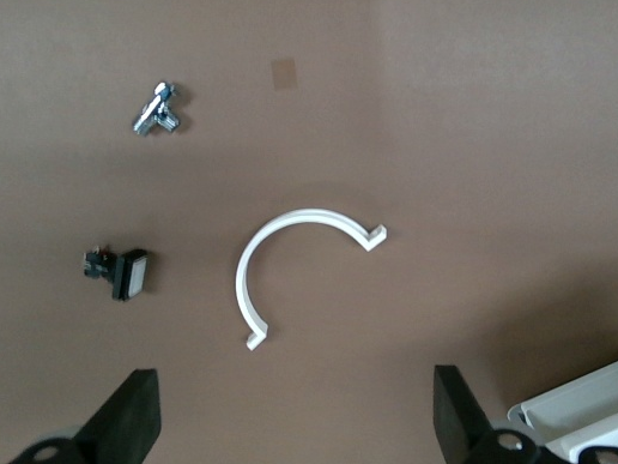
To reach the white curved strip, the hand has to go right.
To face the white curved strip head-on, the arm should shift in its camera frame up.
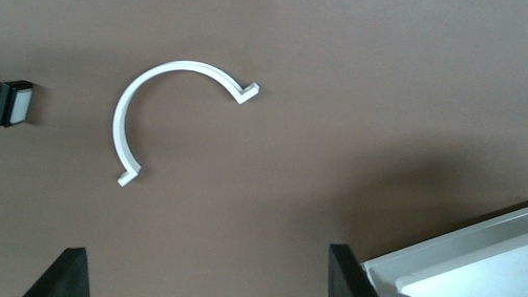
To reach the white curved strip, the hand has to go right.
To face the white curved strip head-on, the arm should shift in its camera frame up.
